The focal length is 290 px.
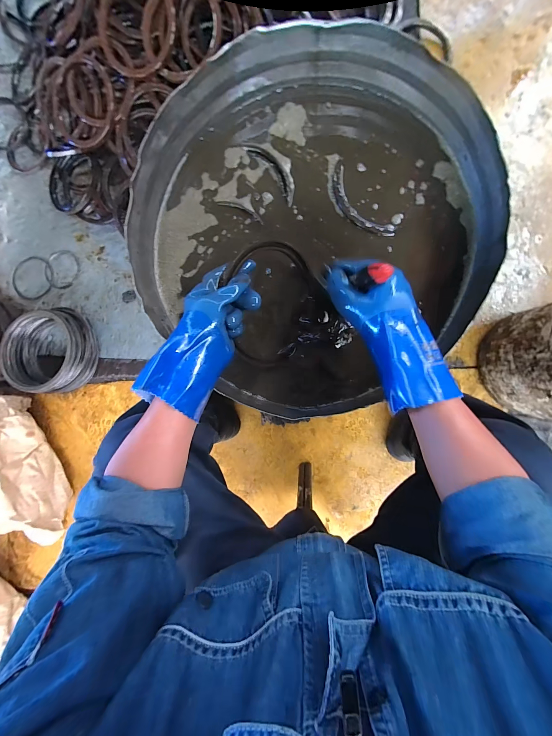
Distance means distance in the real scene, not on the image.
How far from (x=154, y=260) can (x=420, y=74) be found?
1.684 feet

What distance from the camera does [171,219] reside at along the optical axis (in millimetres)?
523

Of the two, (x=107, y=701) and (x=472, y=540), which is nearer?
(x=107, y=701)

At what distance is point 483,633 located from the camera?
0.616 ft

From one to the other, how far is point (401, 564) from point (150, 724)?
19.3cm

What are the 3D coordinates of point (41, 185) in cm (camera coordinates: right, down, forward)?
(-71.6, -55.9, 87.3)

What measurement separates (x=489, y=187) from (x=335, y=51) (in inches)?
13.08

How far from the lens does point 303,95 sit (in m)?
0.519

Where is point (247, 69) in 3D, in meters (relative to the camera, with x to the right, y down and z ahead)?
(-0.046, -0.485, 0.464)

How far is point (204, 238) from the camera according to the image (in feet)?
1.687

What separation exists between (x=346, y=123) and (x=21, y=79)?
3.586ft

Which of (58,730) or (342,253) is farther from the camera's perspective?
(342,253)

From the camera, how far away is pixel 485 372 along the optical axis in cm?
69.1

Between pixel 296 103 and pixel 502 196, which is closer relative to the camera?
pixel 502 196

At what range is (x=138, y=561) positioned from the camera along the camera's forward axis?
25.8 cm

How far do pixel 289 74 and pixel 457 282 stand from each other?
1.493 ft

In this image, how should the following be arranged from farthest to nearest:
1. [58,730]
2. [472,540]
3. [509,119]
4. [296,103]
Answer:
[509,119], [296,103], [472,540], [58,730]

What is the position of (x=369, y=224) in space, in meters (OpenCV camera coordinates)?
(0.158, -0.242, 0.482)

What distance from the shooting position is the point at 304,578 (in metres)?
0.254

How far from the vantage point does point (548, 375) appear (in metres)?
0.524

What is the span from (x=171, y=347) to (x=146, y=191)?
324 mm

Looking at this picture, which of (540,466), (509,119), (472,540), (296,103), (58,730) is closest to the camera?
(58,730)

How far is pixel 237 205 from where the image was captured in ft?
1.672
